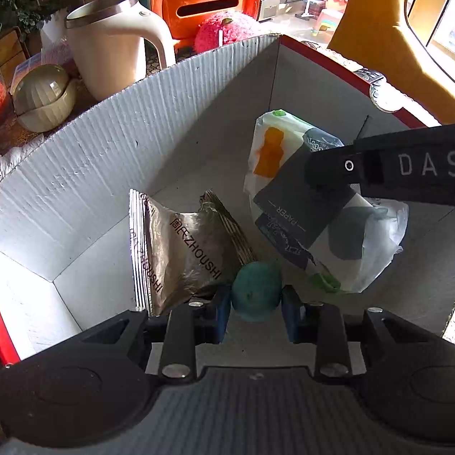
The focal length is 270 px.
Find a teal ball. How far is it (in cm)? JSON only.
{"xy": [257, 285], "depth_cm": 13.9}
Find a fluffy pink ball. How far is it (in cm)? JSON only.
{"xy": [237, 26], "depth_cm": 27.1}
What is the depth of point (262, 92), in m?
0.234
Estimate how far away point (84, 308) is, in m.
0.176
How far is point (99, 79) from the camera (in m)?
0.244
